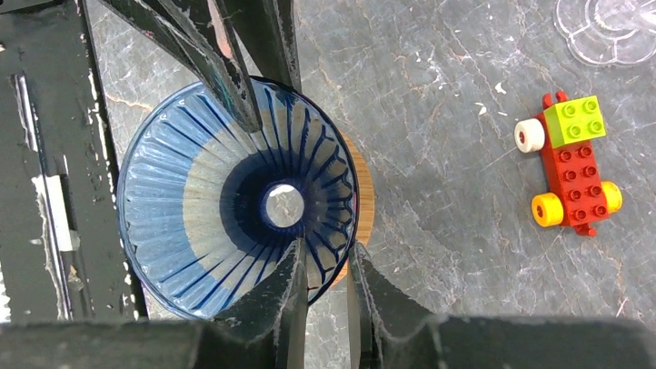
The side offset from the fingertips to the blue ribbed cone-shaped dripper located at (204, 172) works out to 5.8 cm to the left.
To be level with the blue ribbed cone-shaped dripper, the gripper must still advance 4.5 cm.
